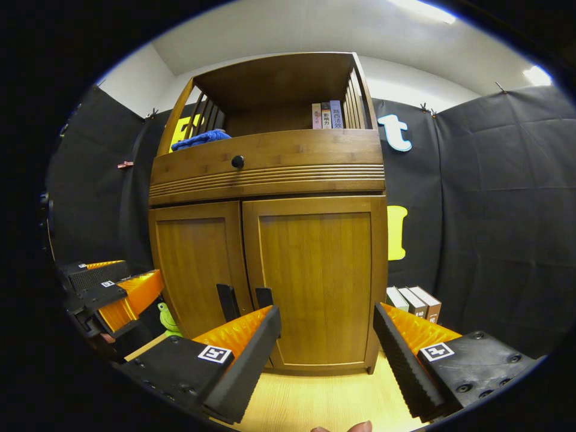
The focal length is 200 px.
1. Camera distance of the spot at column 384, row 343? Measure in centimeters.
The depth is 8.7 cm.
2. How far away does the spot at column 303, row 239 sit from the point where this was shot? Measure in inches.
Roughly 13.8 in from the viewpoint.
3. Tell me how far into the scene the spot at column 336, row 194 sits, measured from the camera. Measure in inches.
Its depth is about 13.6 in.
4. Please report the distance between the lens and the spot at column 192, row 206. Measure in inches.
Approximately 15.1 in.
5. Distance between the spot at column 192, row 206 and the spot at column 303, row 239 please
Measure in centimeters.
My estimate is 25.2 cm.
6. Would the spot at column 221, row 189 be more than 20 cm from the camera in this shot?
yes
